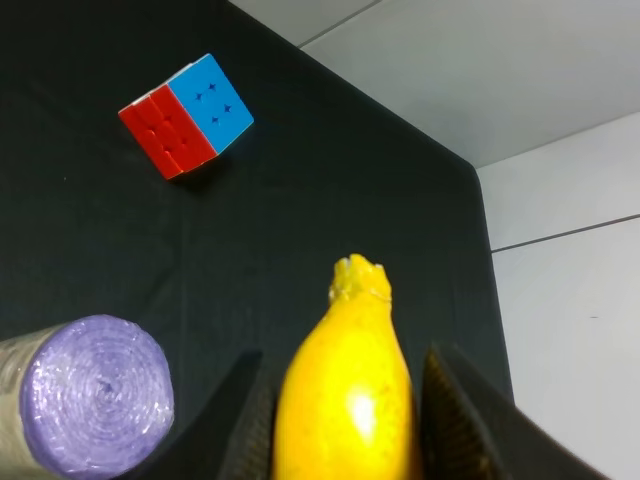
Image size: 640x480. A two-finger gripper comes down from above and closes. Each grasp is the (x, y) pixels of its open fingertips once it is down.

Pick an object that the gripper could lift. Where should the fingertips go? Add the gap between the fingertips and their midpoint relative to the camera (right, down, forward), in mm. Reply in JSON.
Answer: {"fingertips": [[151, 70], [218, 165]], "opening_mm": 77, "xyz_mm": [-92, -81, 421]}

